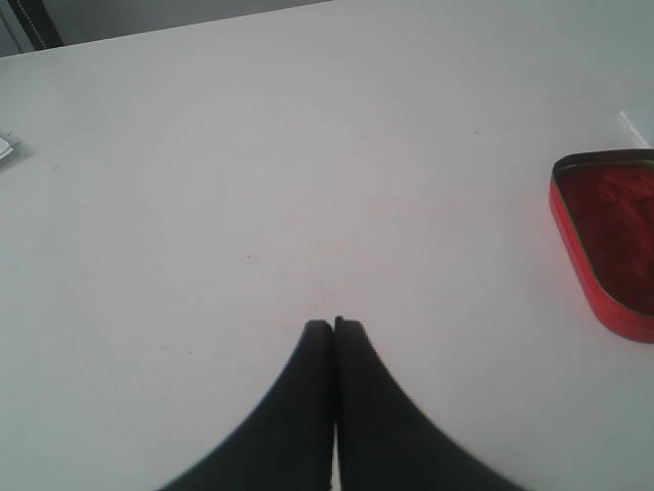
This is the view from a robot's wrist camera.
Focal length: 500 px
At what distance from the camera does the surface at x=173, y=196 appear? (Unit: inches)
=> 16.7
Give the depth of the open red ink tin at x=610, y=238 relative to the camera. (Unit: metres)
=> 0.317
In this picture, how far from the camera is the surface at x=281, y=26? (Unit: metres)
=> 0.652
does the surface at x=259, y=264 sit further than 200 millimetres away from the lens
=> Yes
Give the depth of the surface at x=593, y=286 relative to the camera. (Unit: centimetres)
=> 29.2
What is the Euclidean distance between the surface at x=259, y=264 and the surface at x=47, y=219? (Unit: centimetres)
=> 19.7
